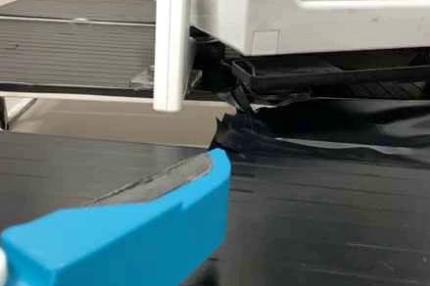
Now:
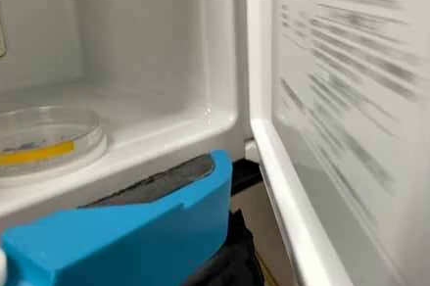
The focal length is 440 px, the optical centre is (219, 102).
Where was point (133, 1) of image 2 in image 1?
out of view
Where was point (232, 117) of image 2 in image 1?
out of view
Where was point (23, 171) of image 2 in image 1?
out of view
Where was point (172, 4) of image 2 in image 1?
out of view
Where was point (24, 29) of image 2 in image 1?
out of view
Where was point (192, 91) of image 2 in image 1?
out of view
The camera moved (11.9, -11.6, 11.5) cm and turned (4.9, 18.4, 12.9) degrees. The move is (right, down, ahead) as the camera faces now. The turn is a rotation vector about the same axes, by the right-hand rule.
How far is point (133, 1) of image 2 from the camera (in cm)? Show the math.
Match in image 1: out of view, so can't triangulate
Estimated depth ≈ 41.5 cm
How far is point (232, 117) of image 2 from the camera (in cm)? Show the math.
Match in image 1: out of view, so can't triangulate
Estimated depth ≈ 34.9 cm
